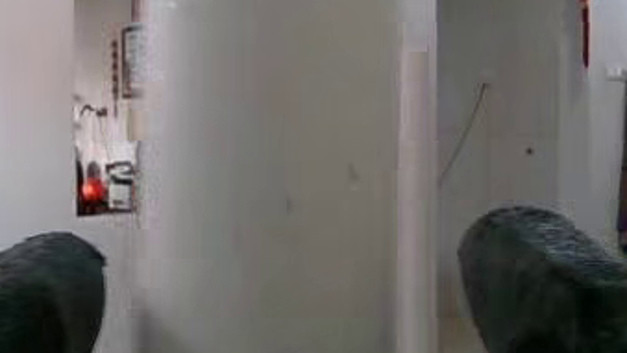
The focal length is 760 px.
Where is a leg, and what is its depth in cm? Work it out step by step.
Position in the image: (265, 170)
Edges: (146, 168), (396, 171)
Apparent size = sqrt((396 - 146)**2 + (171 - 168)**2) = 250 px
True size ~ 2.9 cm
Depth = focal length * true size / apparent size = 760 * 2.9 / 250 = 8.8 cm
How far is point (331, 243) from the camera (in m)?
0.083
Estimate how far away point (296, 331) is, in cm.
8.2
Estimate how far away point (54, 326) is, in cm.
8.5
